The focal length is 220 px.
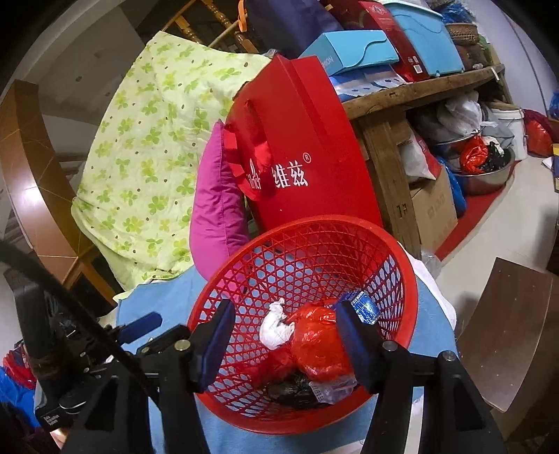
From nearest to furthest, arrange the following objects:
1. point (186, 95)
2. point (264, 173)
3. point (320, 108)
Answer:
point (320, 108) < point (264, 173) < point (186, 95)

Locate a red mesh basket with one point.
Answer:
(304,223)

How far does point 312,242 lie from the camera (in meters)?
0.28

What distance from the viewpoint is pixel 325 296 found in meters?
0.32

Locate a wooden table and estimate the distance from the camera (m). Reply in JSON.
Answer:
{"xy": [401, 94], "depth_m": 0.378}

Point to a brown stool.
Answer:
(510, 331)

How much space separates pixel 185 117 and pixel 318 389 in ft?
3.09

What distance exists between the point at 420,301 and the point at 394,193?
0.34 m

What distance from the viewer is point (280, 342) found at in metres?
0.26

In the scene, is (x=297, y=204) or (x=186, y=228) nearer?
(x=297, y=204)

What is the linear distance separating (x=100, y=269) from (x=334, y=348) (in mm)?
1432

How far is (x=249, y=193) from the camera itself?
41.8 centimetres

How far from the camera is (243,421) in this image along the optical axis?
11.3 centimetres

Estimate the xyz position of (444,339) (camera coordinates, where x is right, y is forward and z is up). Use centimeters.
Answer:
(21.8, 20.9, -12.7)

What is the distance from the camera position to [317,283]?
319 millimetres

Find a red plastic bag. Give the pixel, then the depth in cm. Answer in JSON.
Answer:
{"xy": [318, 345], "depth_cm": 15.7}

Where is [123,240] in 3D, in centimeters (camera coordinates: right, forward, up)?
(-89.3, 95.7, 3.1)

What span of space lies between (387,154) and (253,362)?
53.0cm

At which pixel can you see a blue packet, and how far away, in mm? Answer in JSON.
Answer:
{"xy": [365, 307], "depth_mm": 235}

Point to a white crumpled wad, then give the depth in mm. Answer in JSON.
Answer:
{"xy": [275, 328], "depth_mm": 266}

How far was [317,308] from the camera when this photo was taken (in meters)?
0.20

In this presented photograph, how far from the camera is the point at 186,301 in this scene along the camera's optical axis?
0.59 metres

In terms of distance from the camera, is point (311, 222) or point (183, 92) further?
point (183, 92)
